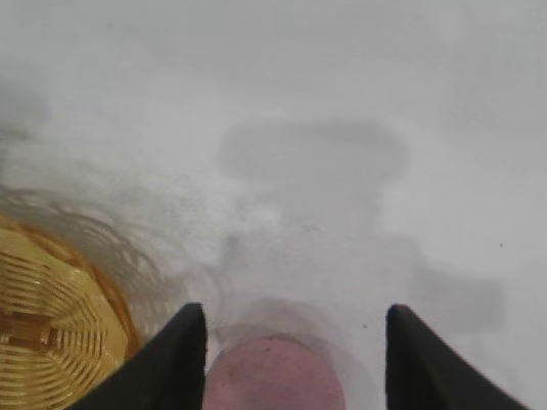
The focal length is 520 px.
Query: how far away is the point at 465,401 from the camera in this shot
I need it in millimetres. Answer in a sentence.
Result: In this image, the depth of the point at 465,401 is roughly 81 millimetres.
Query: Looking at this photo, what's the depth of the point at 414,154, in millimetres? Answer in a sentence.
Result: The range from the camera to the point at 414,154 is 222 millimetres.
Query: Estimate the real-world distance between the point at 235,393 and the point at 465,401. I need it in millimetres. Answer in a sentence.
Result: distance from the point at 235,393 to the point at 465,401 is roughly 124 millimetres
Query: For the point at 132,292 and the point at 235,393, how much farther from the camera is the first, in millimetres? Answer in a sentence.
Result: The extra depth of the point at 132,292 over the point at 235,393 is 43 millimetres.
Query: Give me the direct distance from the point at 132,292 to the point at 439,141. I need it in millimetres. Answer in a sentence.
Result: Measured point to point, the point at 132,292 and the point at 439,141 are 148 millimetres apart.
